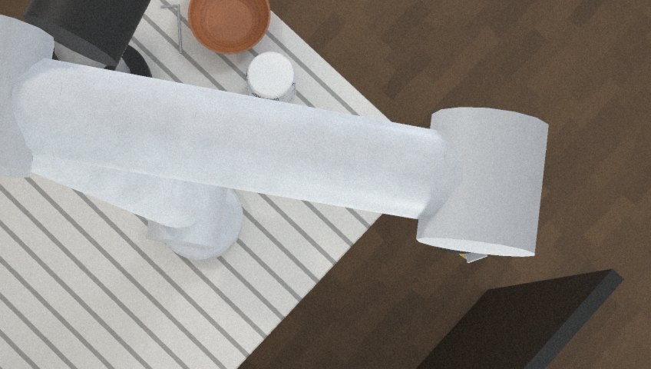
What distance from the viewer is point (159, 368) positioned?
4.653 ft

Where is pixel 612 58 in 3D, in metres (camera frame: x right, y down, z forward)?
(0.643, -0.282, 2.156)

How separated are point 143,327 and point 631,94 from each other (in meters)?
1.262

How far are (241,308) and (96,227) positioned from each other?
0.251m

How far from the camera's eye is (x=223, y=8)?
1493 millimetres

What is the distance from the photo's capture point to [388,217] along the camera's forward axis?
209.2cm

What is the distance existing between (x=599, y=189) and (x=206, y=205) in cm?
116.4

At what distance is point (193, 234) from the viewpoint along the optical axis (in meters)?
1.229

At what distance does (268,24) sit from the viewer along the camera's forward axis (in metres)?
1.461

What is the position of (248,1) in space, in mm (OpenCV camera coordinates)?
(-120, -283, 1492)

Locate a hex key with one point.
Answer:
[178, 22]

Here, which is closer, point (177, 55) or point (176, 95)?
point (176, 95)

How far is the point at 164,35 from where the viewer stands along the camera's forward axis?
148.9 cm

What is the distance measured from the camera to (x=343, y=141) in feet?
2.396

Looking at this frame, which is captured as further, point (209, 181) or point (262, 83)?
point (262, 83)

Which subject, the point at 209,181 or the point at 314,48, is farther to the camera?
the point at 314,48

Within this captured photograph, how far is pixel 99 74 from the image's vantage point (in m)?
0.711

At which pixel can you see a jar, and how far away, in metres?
(272, 78), 1.369 metres

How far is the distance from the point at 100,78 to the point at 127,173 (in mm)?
250
